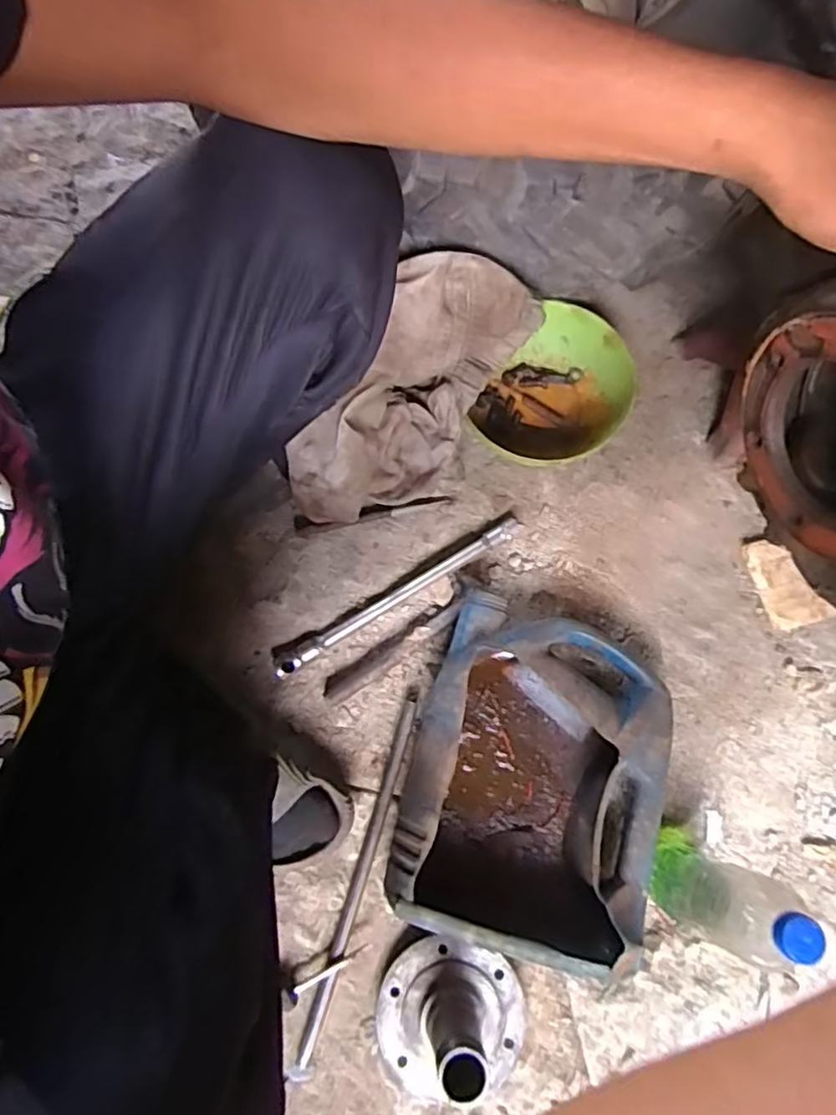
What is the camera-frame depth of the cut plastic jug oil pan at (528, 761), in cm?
66.7
